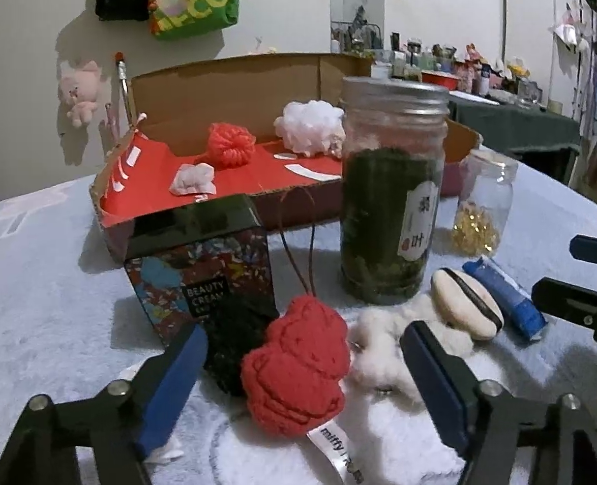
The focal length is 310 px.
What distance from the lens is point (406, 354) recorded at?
0.10 meters

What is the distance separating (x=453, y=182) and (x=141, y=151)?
0.37m

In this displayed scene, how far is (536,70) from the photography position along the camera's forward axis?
1.29m

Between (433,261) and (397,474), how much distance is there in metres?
0.16

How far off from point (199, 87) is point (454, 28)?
1.72 meters

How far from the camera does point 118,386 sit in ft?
0.22

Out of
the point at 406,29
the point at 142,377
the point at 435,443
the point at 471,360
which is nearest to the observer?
the point at 142,377

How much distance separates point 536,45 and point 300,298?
86.64 inches

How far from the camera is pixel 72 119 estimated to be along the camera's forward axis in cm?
89.9

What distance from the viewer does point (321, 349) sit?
0.405ft

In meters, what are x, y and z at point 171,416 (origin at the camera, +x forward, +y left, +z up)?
(0.073, 0.036, -0.049)

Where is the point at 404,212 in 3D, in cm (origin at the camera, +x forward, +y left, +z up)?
(15.1, -5.3, 1.5)

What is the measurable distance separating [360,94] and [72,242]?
28.5cm

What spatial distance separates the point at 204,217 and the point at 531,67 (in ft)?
7.20

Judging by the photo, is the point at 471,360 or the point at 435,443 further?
the point at 471,360

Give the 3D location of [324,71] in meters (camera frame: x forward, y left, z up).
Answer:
(0.433, -0.039, 0.266)

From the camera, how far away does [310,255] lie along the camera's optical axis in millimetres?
226

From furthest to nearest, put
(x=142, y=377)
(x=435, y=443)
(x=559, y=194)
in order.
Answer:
1. (x=559, y=194)
2. (x=435, y=443)
3. (x=142, y=377)

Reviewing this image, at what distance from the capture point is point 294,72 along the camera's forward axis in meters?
0.42

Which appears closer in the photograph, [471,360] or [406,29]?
[471,360]

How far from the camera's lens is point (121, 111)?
3.416 ft

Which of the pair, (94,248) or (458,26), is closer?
(94,248)

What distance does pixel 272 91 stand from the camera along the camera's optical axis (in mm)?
429
